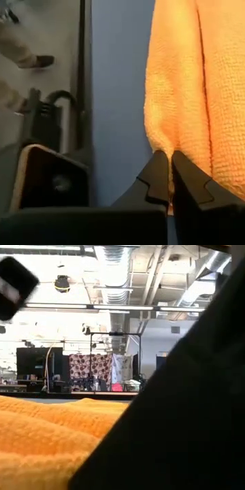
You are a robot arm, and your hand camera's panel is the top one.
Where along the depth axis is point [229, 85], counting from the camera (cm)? Around 11.5 centimetres.
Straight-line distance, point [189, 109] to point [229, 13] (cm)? approx 7.3 centimetres
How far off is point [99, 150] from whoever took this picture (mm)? Point [99, 150] sits about 136 millimetres away.
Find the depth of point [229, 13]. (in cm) Estimated at 13.7 centimetres.
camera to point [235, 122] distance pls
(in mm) I'd say 104 millimetres.
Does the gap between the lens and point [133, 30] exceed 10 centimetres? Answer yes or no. Yes
